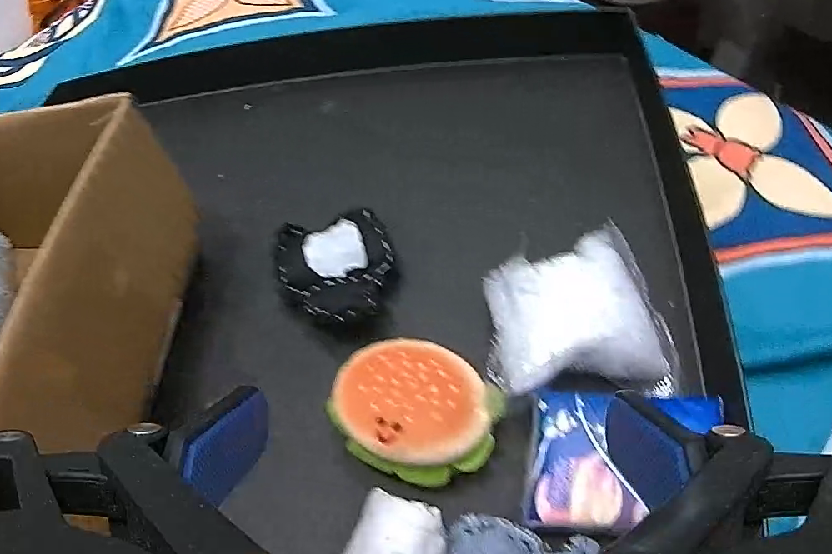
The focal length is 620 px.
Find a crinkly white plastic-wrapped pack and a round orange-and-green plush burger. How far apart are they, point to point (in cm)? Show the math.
Crinkly white plastic-wrapped pack: at (573, 311), depth ~ 21.8 cm
Round orange-and-green plush burger: at (415, 412), depth ~ 19.9 cm
Gap across the image ~ 6.4 cm
Depth gap = 21.8 - 19.9 = 1.9 cm
Distance = sqrt(gap across the image**2 + depth gap**2) = sqrt(6.4**2 + 1.9**2) = 6.7 cm
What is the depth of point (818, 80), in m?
0.61
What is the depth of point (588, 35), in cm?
34.1
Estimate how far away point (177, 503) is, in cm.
6.8
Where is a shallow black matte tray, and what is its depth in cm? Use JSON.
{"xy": [493, 138], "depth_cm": 31.7}
